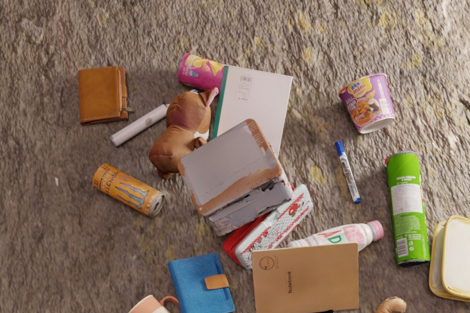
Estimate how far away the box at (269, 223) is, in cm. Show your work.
Edge pixels: (232, 259), (308, 191)
Real size: about 20.7 cm
Size in the image = sqrt((308 - 232)^2 + (259 - 191)^2) = 102 px
Focal length: about 560 px
Distance from the camera = focal length * real size / size in the image = 560 * 20.7 / 102 = 113.6 cm
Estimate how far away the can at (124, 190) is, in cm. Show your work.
Edge pixels: (95, 172), (161, 208)
Real size: about 15.8 cm
Size in the image = sqrt((161 - 95)^2 + (208 - 172)^2) = 75 px
Distance from the camera = focal length * real size / size in the image = 560 * 15.8 / 75 = 118.0 cm
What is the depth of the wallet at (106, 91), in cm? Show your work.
Edge pixels: (103, 67), (103, 122)
Real size: about 12.4 cm
Size in the image = 122 - 67 = 55 px
Distance from the camera = focal length * real size / size in the image = 560 * 12.4 / 55 = 126.3 cm
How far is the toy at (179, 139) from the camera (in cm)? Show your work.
Edge pixels: (201, 92), (164, 179)
Real size: about 20.1 cm
Size in the image = sqrt((201 - 164)^2 + (179 - 92)^2) = 95 px
Distance from the camera = focal length * real size / size in the image = 560 * 20.1 / 95 = 118.5 cm
